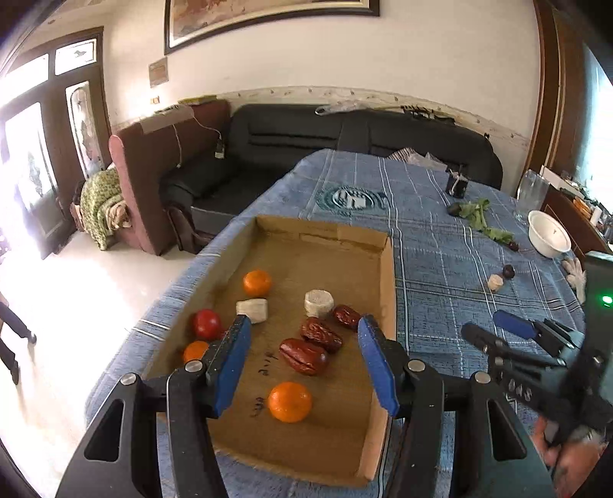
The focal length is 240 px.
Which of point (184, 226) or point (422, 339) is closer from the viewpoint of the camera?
point (422, 339)

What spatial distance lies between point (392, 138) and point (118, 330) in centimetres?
195.8

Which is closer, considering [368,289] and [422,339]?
[422,339]

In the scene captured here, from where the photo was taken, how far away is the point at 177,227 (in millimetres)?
1394

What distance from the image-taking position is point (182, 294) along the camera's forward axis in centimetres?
27.0

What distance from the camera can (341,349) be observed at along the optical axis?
22.6cm

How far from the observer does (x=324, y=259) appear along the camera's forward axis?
1.083ft

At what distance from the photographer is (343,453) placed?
14.7 centimetres

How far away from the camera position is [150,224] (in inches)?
50.59

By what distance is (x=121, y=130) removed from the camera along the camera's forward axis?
85.9 centimetres

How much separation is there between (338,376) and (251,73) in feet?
6.427

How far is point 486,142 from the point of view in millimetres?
994

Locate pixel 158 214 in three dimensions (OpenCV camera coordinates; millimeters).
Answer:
(-962, -285, 1308)

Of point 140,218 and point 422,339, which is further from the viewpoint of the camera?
point 140,218

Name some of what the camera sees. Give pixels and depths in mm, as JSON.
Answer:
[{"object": "black sofa", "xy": [345, 134], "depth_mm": 1248}, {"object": "cardboard tray", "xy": [387, 291], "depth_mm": 261}, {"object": "tomato", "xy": [207, 324], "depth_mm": 220}]

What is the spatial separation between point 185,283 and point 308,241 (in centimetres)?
18.8

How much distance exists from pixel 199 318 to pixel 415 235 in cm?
35.6

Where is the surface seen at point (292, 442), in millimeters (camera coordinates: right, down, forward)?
(-11, 157, 155)
